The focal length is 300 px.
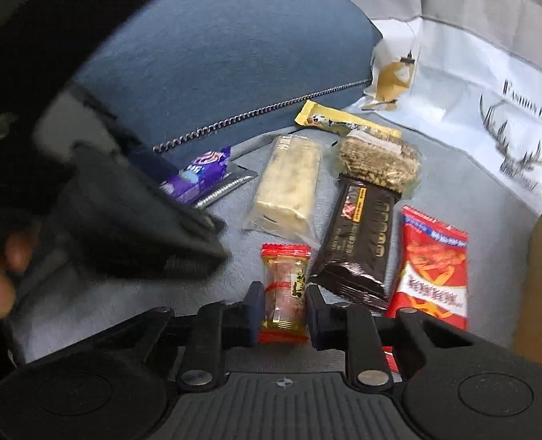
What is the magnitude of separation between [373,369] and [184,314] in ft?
0.412

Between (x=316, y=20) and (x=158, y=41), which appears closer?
(x=158, y=41)

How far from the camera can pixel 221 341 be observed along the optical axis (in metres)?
0.075

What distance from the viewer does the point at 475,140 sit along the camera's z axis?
380 millimetres

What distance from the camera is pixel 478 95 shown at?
374 millimetres

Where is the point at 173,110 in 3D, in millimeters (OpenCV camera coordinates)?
(-75, -84, 211)

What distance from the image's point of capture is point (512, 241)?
22.2 cm

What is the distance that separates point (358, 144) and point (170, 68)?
178mm

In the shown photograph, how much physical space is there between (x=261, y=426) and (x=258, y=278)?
13.9cm

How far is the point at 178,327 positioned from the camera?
85 mm

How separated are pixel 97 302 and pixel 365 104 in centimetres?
44.4

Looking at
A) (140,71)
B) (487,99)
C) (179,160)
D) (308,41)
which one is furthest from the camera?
(487,99)

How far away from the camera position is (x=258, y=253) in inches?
7.76

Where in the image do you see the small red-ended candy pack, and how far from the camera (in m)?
(284, 292), 0.142 m

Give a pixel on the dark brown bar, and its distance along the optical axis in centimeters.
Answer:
(356,241), 19.0 centimeters

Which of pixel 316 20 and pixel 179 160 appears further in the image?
pixel 316 20

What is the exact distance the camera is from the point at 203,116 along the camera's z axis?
0.778ft

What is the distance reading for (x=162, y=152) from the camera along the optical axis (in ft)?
0.730

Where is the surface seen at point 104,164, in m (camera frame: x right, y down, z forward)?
(-0.061, -0.020, 0.096)
